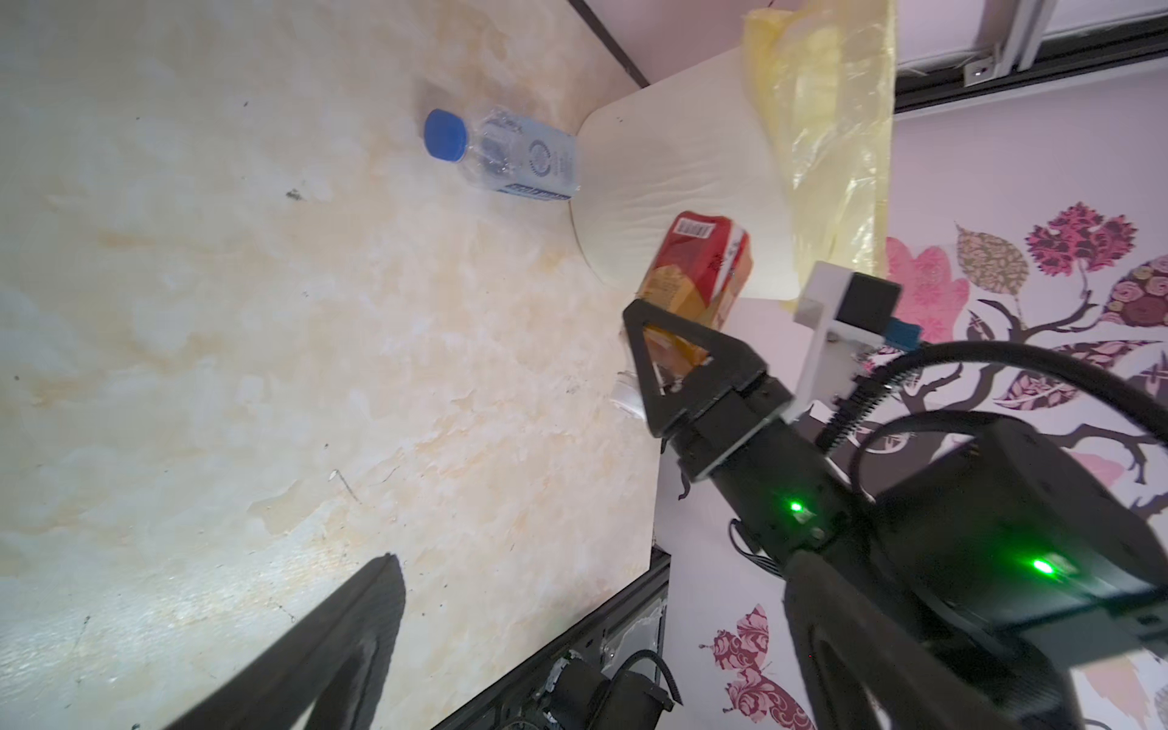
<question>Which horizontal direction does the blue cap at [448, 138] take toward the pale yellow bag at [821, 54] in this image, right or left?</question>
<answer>right</answer>
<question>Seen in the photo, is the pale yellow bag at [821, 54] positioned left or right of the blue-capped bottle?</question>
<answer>right</answer>
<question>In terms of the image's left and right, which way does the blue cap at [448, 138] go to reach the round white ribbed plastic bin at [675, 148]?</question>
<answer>right</answer>
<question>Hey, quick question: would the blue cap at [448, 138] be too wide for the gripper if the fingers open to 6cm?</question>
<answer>no</answer>
